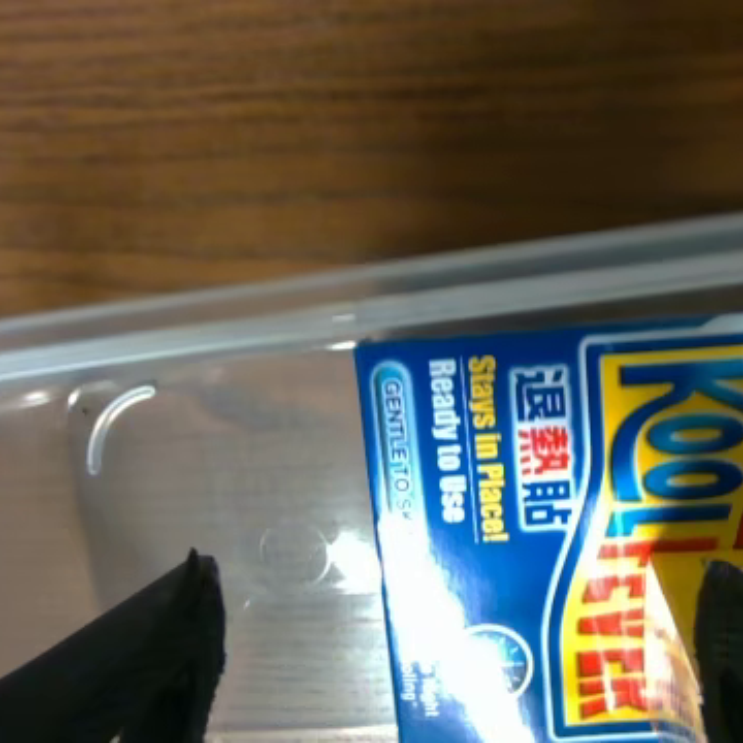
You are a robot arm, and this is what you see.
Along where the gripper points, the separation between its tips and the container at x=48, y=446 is 9.5 cm.
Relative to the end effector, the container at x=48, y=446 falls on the left.
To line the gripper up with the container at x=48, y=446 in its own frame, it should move 12.1 cm left and 3.1 cm down.
